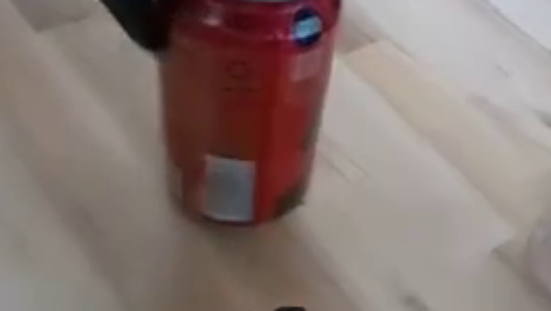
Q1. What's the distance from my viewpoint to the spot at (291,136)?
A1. 11.0 in

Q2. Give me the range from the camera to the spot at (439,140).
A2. 14.3 in

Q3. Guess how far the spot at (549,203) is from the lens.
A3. 13.4 in

